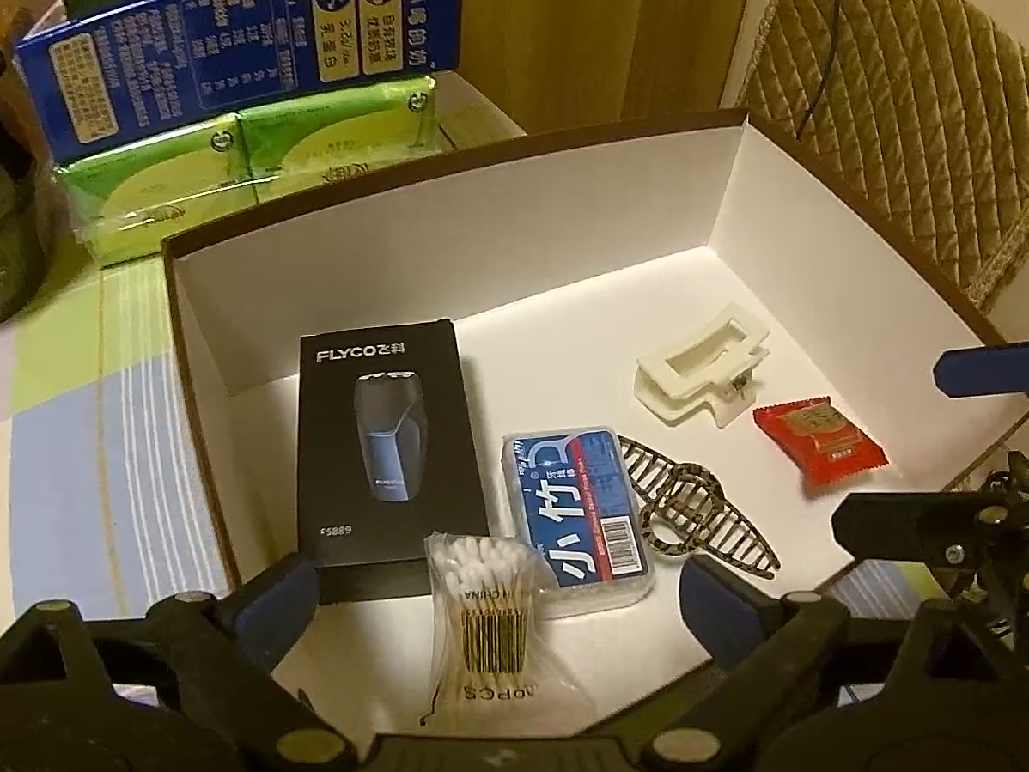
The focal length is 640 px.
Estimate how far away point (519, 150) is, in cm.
30.3
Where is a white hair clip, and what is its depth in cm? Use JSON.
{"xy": [702, 368], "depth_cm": 34.6}
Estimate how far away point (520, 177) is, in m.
0.32
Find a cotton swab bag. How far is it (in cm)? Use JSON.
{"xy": [487, 617], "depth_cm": 22.5}
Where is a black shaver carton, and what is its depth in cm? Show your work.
Location: (388, 454)
Edges: (297, 473), (474, 451)
Span in pixels = √((474 − 297)² + (473 − 451)²) = 178 px
Actual span ≈ 7.8 cm
Distance from the camera = focal length × actual span / span in pixels = 640 × 7.8 / 178 = 28.0 cm
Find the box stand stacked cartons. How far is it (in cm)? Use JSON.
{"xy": [238, 51], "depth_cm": 32.2}
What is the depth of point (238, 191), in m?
0.39
